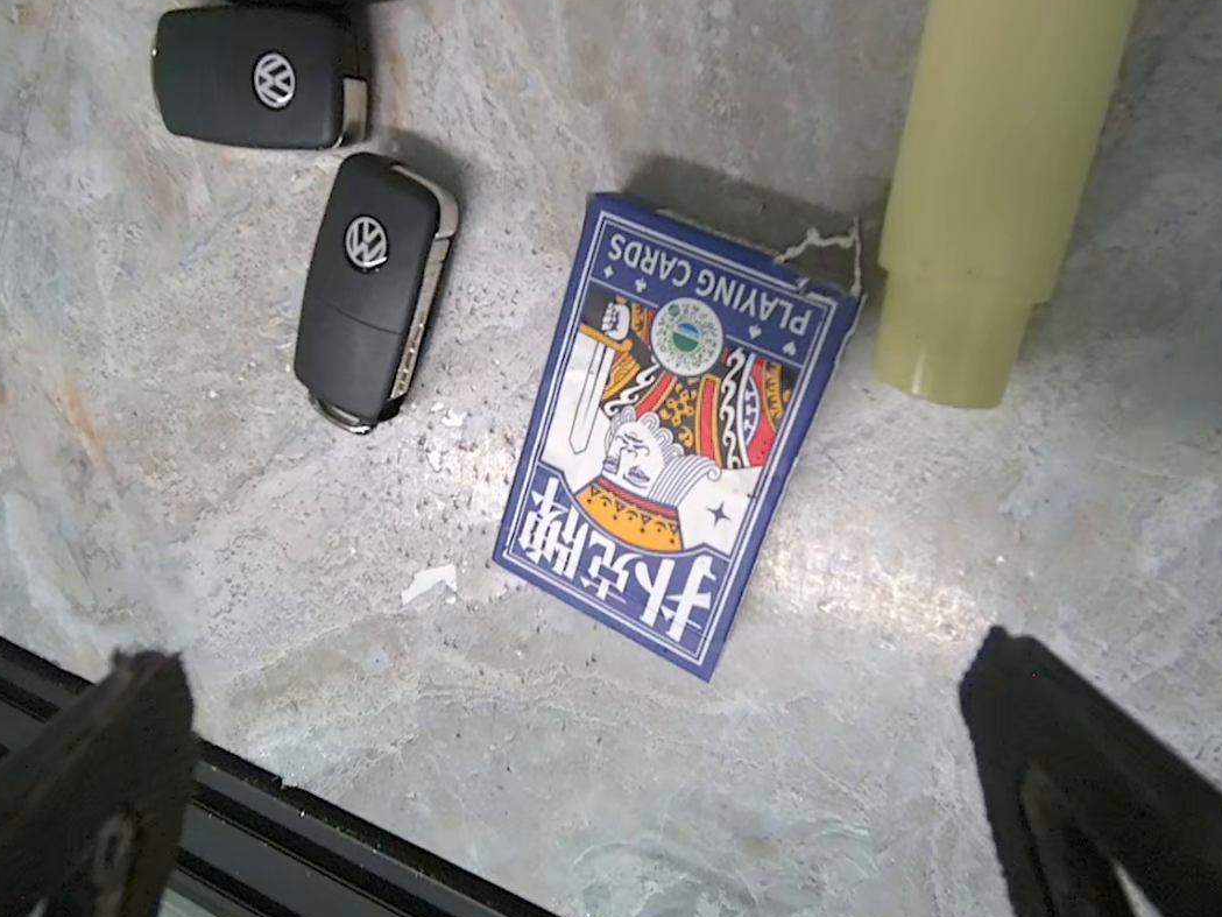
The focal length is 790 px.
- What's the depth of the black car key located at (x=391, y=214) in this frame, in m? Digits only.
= 0.200
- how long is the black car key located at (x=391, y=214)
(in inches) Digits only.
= 2.6
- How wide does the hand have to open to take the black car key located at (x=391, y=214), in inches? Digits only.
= 1.4
